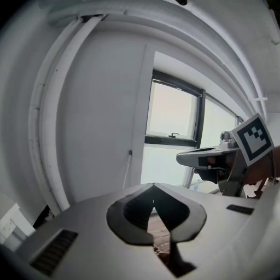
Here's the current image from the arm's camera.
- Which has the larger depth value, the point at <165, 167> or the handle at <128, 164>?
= point at <165, 167>
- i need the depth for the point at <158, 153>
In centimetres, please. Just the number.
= 103.9
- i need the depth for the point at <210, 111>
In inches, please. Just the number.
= 43.1
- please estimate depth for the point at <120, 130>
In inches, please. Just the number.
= 24.9
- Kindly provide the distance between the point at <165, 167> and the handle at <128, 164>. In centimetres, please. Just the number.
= 64.4
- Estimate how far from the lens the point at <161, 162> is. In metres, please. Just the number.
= 1.067
